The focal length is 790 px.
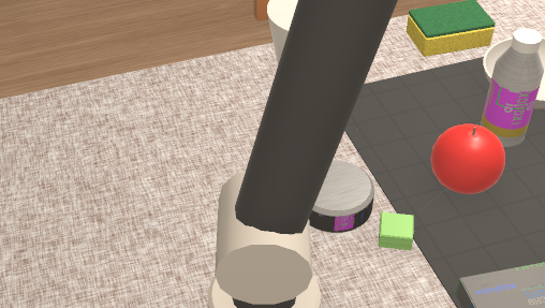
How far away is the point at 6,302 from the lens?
78.8 cm

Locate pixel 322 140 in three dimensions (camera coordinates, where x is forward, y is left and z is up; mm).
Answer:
(583, -37, 10)

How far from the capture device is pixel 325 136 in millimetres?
582

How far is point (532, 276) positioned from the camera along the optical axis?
78.2cm

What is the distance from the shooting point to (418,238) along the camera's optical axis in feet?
2.791

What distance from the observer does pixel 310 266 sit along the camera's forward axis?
66.3 centimetres

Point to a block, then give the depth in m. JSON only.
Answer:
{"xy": [396, 231], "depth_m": 0.832}

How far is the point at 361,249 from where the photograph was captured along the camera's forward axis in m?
0.842

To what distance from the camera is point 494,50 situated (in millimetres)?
1044

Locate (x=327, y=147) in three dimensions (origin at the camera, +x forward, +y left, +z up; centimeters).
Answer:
(59.2, -4.1, 0.5)

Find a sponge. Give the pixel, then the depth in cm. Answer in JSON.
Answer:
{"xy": [450, 27], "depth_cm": 107.9}

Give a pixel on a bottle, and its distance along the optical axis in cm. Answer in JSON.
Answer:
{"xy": [514, 88], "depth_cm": 89.8}

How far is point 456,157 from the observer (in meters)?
0.855
